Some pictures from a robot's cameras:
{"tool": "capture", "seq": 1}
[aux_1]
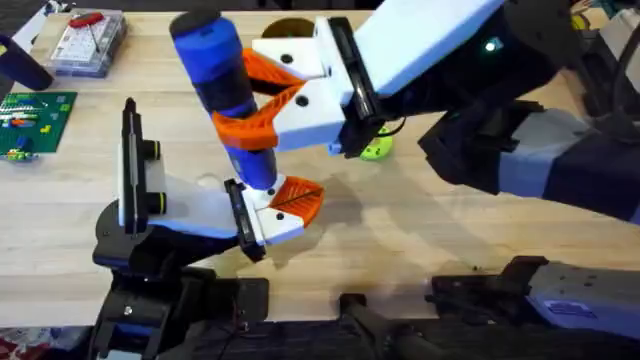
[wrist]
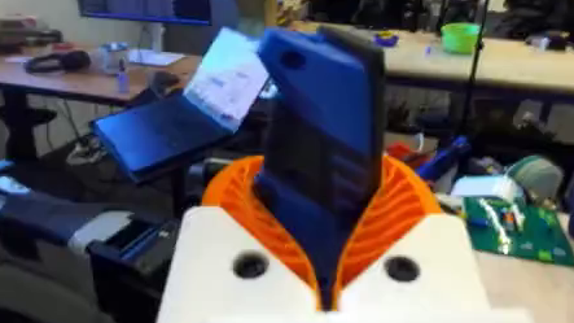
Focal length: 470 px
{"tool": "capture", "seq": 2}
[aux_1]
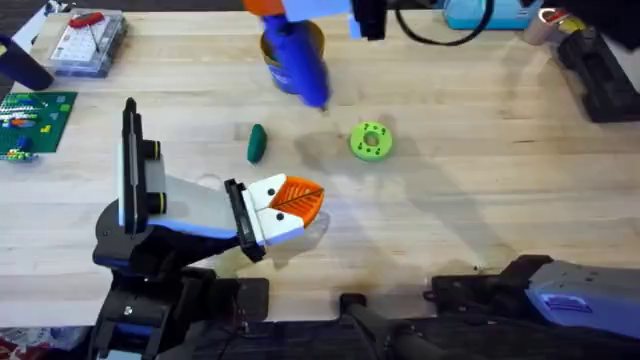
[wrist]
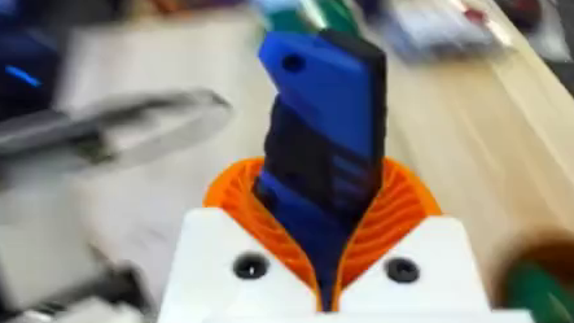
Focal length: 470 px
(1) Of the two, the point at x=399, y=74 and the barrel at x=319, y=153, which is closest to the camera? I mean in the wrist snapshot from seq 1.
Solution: the barrel at x=319, y=153
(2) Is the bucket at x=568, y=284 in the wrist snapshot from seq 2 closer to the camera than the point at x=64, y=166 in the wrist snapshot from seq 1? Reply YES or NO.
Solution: YES
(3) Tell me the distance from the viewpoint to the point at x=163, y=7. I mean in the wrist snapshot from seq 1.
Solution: 6.3 feet
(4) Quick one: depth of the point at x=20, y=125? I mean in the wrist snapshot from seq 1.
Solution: 6.3 feet
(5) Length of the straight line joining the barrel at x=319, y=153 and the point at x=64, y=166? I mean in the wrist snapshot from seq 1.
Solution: 9.2 feet
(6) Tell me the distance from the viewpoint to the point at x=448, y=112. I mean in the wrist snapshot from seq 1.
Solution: 9.1 feet
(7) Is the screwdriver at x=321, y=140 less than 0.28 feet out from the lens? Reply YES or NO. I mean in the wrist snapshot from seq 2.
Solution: NO
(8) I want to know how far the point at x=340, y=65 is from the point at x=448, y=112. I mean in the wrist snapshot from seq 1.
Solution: 9.2 feet
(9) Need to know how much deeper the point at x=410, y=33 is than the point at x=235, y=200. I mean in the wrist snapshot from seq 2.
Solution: 2.0 feet
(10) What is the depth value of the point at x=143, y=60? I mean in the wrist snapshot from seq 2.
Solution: 2.6 feet
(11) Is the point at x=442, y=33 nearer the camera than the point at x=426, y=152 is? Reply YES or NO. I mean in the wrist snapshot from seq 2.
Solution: NO
